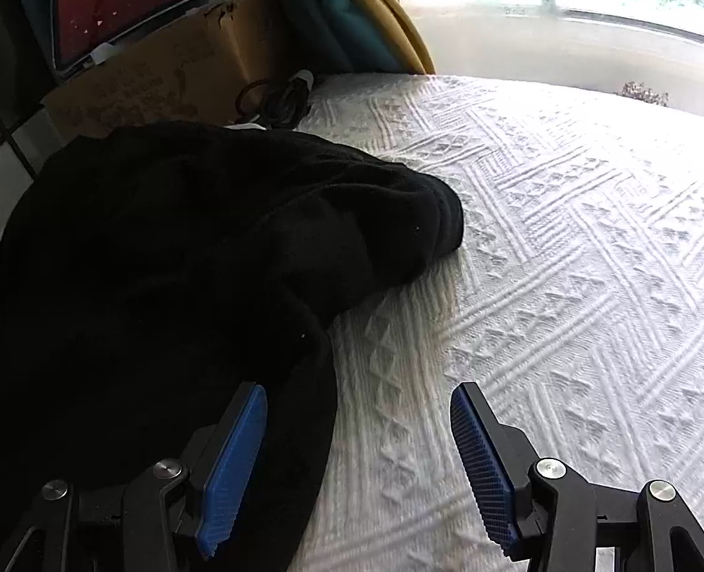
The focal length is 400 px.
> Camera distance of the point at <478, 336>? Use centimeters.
16.1 centimeters, roughly.
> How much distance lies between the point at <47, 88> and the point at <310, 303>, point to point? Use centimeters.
54.5 centimeters or so.
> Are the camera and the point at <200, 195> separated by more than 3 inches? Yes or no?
Yes
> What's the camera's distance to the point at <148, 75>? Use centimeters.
It's 30.5 centimeters away.
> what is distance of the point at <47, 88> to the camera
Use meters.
Approximately 0.378 meters.
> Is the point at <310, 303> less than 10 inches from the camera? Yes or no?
Yes
